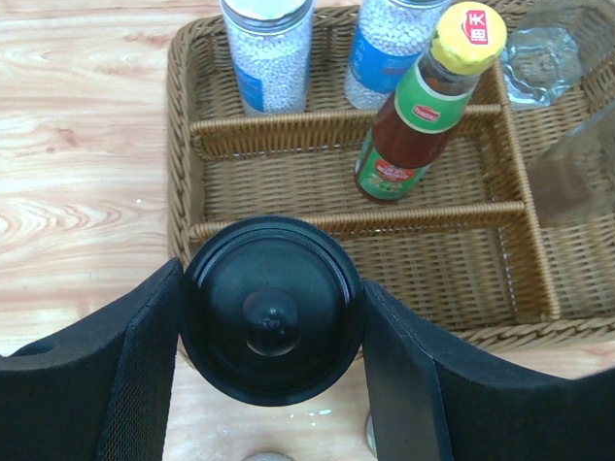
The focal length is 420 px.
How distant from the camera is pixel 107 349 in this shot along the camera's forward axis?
0.247 ft

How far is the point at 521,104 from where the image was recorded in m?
0.40

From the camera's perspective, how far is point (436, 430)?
0.07 meters

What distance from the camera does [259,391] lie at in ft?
0.43

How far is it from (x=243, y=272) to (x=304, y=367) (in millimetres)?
36

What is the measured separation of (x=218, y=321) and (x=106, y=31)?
16.27 inches

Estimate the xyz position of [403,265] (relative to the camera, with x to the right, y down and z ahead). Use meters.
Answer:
(0.081, 0.030, 0.362)

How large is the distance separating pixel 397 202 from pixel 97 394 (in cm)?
34.4

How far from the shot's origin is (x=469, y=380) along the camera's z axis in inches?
2.50

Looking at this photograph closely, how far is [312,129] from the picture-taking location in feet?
1.15

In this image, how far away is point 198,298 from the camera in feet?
0.40

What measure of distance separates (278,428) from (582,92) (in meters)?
0.42

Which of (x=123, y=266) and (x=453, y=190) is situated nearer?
(x=123, y=266)

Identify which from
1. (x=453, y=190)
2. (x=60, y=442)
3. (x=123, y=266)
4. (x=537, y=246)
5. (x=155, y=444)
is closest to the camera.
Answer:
(x=60, y=442)

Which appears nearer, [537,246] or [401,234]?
[537,246]

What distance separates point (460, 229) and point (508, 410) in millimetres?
329

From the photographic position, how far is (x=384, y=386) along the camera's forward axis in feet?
0.35

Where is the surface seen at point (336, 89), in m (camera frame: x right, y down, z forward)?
(0.027, -0.135, 0.405)

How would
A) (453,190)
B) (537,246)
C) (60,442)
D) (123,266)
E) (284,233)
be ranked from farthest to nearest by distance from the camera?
(453,190) > (123,266) > (537,246) > (284,233) > (60,442)

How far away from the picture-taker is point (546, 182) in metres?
0.32

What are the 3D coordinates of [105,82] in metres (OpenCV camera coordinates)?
(-0.200, -0.146, 0.403)

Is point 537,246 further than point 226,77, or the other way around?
point 226,77

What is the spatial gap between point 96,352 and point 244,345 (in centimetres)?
6.3
